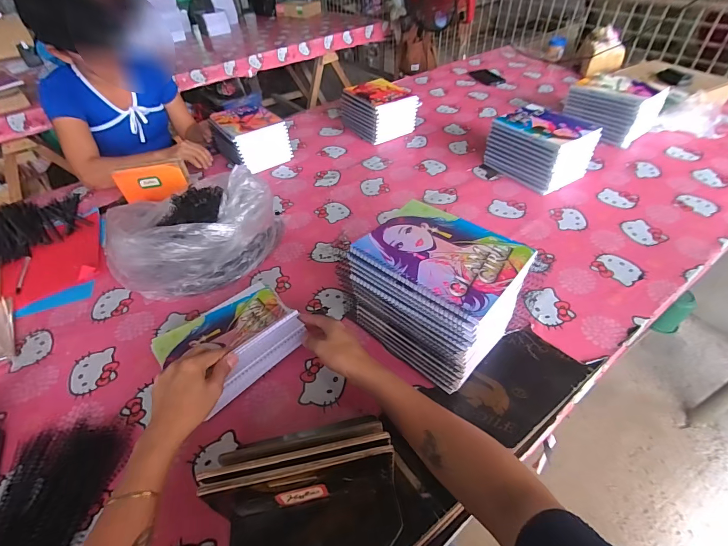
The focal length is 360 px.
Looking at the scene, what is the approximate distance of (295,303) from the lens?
26.71 inches

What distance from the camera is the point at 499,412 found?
0.509 metres

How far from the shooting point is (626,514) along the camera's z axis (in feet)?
3.887

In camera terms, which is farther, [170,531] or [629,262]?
[629,262]

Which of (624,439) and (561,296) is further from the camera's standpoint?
(624,439)

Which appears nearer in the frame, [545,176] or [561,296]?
[561,296]

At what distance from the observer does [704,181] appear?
874 mm

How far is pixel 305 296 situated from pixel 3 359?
527mm

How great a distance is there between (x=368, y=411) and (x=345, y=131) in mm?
977

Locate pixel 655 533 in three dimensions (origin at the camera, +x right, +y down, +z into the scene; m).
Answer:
(0.934, 0.835, 1.149)

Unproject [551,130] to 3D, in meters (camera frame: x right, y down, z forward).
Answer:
(0.451, -0.342, 0.863)

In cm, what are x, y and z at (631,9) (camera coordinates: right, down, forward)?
(107.4, -105.7, 144.0)

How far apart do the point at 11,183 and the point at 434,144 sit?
219.6 cm

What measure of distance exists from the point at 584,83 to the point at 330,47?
1.764 meters

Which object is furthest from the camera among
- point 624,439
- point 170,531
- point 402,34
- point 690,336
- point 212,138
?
point 402,34

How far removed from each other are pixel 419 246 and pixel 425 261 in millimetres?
32

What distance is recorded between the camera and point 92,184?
1025 millimetres

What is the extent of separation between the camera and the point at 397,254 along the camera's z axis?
0.479m

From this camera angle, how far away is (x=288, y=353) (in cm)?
57.9

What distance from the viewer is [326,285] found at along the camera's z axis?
0.708 meters

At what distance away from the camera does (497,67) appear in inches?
62.46

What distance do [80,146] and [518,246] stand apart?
3.943ft

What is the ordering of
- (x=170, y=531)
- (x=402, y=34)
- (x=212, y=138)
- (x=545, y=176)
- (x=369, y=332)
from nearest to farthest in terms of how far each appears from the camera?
1. (x=170, y=531)
2. (x=369, y=332)
3. (x=545, y=176)
4. (x=212, y=138)
5. (x=402, y=34)
